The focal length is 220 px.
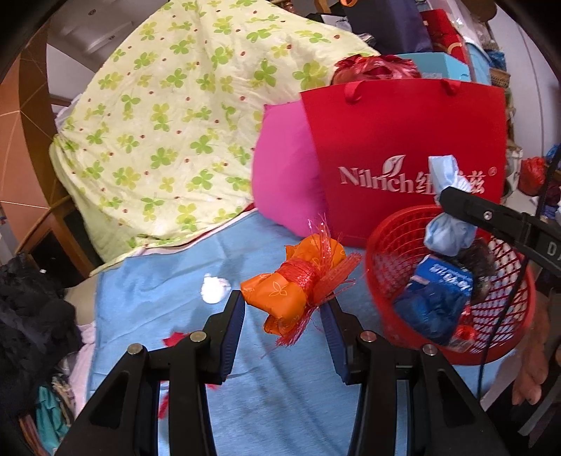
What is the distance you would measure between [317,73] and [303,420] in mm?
738

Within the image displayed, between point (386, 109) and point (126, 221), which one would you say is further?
point (126, 221)

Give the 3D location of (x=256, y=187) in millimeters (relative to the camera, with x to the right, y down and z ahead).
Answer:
(-68, -157, 617)

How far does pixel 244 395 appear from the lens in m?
0.25

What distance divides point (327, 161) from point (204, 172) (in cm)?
67.3

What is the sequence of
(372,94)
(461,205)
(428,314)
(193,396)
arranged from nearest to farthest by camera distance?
1. (193,396)
2. (461,205)
3. (428,314)
4. (372,94)

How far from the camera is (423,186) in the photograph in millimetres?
254

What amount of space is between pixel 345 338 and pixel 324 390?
0.22 meters

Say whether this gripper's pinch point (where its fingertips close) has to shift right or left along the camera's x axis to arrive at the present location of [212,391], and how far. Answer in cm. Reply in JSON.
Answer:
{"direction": "left", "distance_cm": 10.7}

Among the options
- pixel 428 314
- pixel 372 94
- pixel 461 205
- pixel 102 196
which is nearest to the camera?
pixel 461 205

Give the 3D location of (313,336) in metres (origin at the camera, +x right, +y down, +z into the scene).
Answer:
(0.052, 0.147, 0.305)

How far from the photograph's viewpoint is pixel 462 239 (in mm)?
102

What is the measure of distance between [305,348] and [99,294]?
0.68 m

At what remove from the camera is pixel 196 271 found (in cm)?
55.9

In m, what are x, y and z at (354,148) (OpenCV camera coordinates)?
(0.112, -0.138, 0.287)

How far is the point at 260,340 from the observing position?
1.069 feet

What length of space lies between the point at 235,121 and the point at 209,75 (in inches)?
11.50

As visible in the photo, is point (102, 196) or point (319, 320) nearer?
point (319, 320)

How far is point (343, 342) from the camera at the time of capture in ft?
0.25

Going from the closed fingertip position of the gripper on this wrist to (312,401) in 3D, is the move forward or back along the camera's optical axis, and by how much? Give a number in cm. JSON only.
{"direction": "forward", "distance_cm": 9.1}

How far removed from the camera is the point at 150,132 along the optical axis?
74.1 centimetres

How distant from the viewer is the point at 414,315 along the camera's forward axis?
164 mm

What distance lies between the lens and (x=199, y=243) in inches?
27.68

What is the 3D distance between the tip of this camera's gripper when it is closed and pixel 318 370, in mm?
200

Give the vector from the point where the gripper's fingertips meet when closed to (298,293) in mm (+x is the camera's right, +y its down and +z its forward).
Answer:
(9, -9, -27)

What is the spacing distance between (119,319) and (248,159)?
0.77 m
